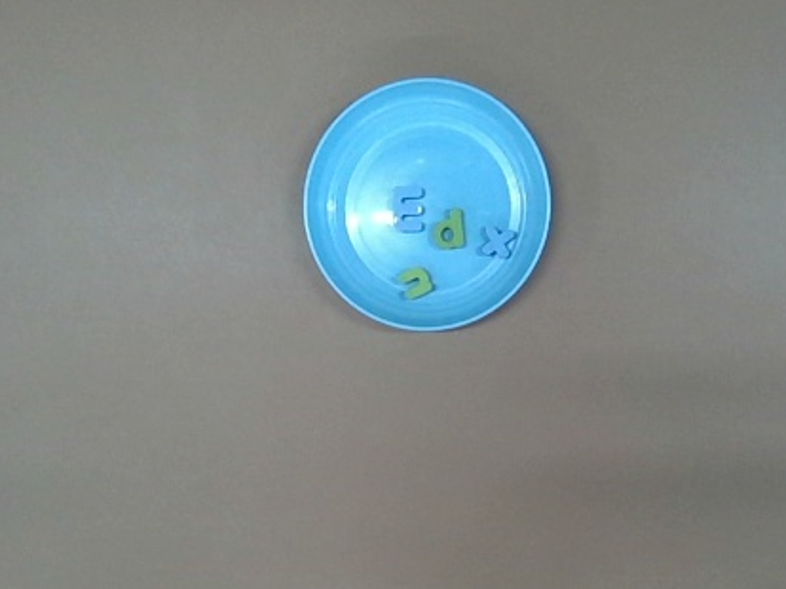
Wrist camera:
1. Compute the depth of the blue plate at pixel (x=428, y=200) in camera coordinates. Use millimetres. Roughly is fine. Answer in JSON.
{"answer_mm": 608}
2. How wide is the blue plate at pixel (x=428, y=200) from the gripper's point of view? Use millimetres. Roughly is fine. Answer in JSON.
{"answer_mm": 196}
